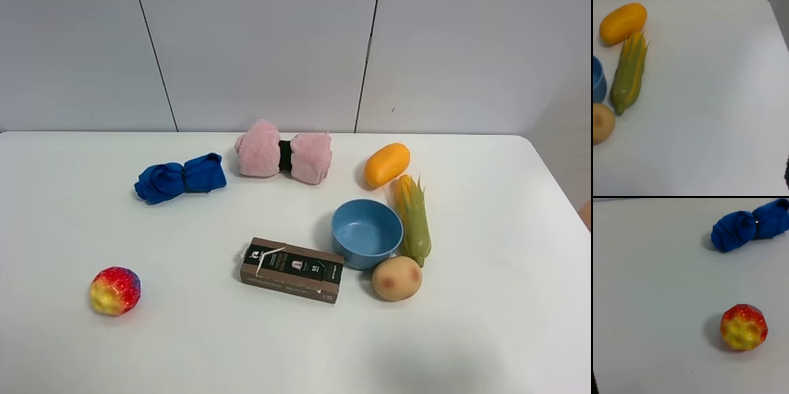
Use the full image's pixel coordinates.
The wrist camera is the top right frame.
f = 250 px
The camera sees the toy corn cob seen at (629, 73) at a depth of 43.0 cm.
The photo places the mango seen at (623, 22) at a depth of 50.8 cm.
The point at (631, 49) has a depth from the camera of 47.0 cm.
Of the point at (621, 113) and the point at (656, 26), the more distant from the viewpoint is the point at (656, 26).
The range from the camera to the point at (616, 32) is 50.6 cm.
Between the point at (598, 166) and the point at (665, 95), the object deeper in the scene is the point at (665, 95).
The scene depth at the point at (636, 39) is 49.4 cm.
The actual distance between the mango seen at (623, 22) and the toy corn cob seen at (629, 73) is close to 14.0 cm.
